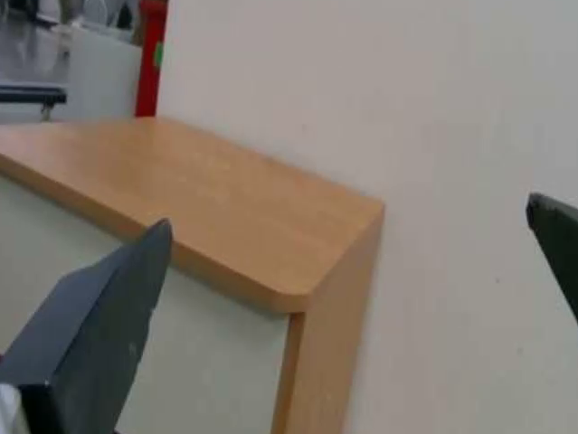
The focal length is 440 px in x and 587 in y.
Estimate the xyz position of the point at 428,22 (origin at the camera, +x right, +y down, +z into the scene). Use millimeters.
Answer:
(196, -206, 597)

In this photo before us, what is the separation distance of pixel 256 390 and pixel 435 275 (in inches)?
14.35

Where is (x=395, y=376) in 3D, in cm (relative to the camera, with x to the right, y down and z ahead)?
(17.4, 19.4, 71.9)

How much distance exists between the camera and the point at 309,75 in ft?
2.230

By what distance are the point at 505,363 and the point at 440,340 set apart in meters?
0.096

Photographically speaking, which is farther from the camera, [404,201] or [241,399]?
[404,201]

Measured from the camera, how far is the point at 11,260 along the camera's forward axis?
48.5 cm

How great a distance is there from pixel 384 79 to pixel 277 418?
1.313 ft

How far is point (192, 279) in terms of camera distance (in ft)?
1.318

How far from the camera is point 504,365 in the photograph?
2.125ft

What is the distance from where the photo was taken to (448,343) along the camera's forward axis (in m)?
0.674

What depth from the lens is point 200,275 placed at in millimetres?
395

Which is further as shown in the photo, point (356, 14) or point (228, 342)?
point (356, 14)

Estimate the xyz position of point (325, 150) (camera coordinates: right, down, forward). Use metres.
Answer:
(0.058, -0.079, 0.693)

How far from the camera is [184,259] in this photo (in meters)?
0.396

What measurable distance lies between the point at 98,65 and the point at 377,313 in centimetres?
85.8

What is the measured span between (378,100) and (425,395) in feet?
1.180

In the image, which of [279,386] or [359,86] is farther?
[359,86]

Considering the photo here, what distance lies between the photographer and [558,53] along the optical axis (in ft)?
1.779

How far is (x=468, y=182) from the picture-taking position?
2.029 ft

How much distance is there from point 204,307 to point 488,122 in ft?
1.414
